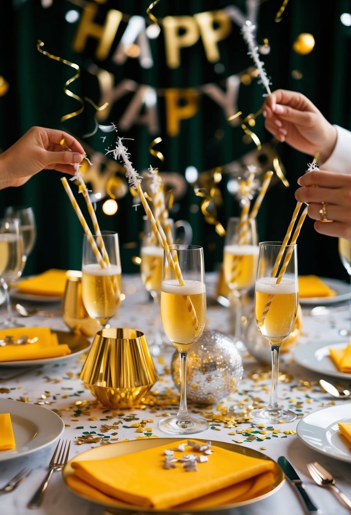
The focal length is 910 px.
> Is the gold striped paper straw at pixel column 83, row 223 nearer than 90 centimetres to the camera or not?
no
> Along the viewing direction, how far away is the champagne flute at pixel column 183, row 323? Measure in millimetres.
about 1078 millimetres
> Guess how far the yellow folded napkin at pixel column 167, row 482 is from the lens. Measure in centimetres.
about 89.5 centimetres
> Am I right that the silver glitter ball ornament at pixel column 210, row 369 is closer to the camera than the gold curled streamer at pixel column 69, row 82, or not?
yes
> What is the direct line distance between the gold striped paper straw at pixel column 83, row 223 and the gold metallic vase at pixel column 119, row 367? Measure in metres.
about 0.239 metres
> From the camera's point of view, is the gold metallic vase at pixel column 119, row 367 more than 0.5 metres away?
yes
